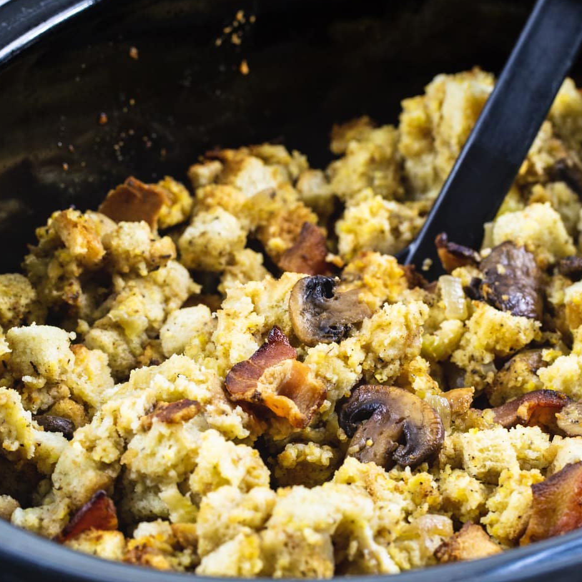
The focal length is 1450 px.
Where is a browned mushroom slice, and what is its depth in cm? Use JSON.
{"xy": [390, 426], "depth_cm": 46.0}
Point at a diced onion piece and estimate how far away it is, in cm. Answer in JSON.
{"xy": [453, 298], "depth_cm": 52.3}
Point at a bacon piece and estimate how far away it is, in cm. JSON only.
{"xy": [277, 381], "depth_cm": 45.5}
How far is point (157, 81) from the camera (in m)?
0.583
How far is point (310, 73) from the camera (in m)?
0.622
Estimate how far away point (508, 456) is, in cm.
45.3
